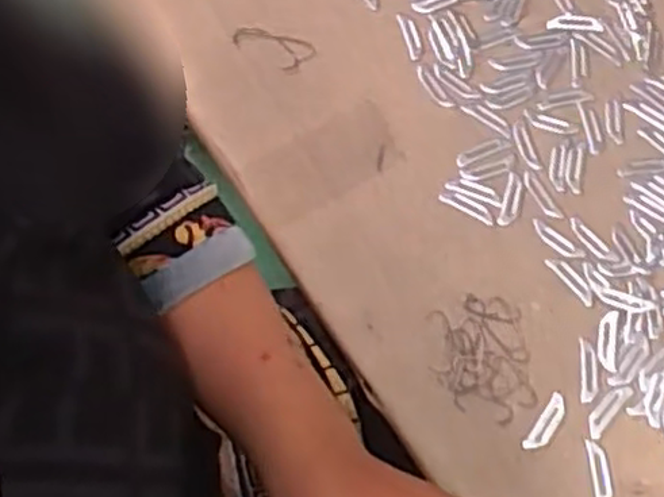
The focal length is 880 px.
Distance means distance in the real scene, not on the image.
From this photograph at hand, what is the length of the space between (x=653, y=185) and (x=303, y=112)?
0.717 feet

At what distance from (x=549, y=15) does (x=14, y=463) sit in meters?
0.430

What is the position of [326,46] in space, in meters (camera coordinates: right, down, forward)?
(-0.003, -0.131, 0.564)

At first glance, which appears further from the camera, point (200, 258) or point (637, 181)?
point (637, 181)

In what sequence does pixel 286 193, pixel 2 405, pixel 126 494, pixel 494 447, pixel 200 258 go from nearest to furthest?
pixel 2 405, pixel 126 494, pixel 200 258, pixel 494 447, pixel 286 193

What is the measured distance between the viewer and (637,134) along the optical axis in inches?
20.78

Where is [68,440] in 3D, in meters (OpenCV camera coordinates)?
(-0.088, 0.064, 0.300)

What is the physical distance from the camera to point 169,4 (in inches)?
22.99

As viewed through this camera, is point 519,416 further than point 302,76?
No

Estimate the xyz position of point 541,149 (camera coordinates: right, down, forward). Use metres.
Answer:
(0.129, -0.061, 0.531)

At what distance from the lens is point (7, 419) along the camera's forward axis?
0.281m

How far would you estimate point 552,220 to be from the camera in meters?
0.516

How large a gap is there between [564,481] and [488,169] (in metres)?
0.185

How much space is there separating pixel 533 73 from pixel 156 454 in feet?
1.125

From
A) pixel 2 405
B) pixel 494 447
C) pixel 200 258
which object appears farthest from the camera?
pixel 494 447

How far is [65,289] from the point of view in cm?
32.1

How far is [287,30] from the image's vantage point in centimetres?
56.7

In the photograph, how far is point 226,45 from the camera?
0.572 m

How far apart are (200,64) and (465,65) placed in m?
0.172

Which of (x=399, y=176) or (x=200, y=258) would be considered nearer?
(x=200, y=258)

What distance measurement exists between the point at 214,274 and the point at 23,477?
0.151 m

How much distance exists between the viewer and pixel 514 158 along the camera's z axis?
1.739 ft

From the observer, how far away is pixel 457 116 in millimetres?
541
